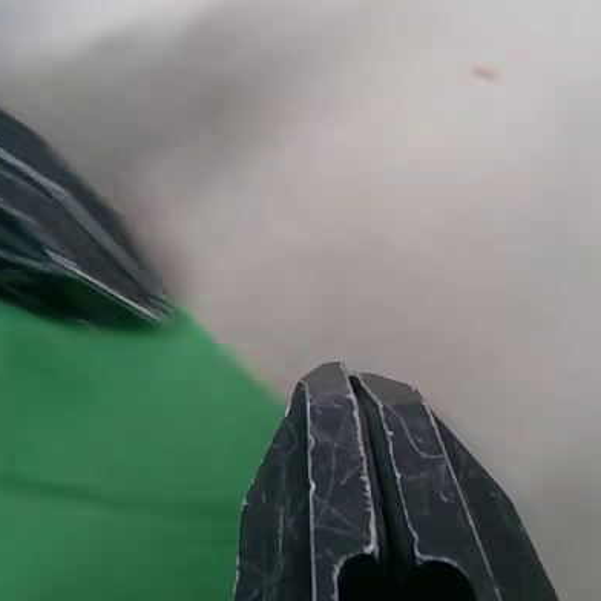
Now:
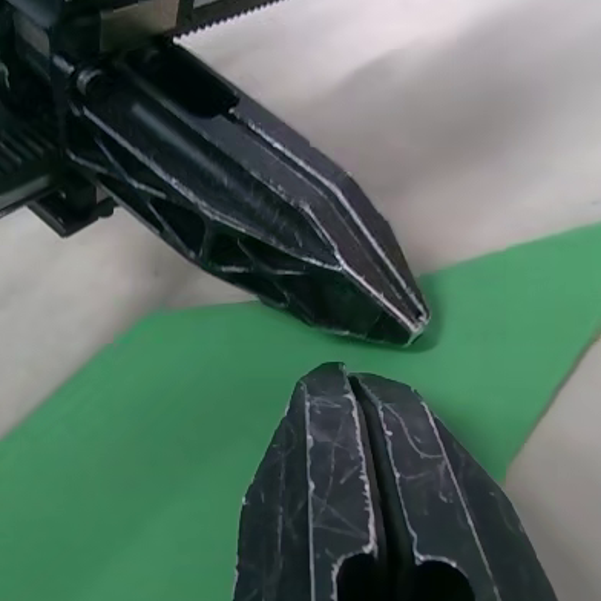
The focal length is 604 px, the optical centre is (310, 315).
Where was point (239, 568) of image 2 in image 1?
on the gripper
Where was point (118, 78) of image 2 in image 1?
out of view
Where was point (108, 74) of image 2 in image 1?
out of view
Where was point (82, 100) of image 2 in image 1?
out of view
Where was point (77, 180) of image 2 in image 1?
out of view
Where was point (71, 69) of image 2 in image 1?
out of view
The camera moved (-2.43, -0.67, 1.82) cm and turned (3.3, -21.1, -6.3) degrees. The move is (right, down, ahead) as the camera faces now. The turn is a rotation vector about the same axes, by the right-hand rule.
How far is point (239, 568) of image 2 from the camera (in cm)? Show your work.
Match in image 1: it moves with the camera, so can't triangulate
Depth ≈ 6.1 cm
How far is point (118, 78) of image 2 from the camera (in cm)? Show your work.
Match in image 1: out of view, so can't triangulate
Depth ≈ 10.6 cm
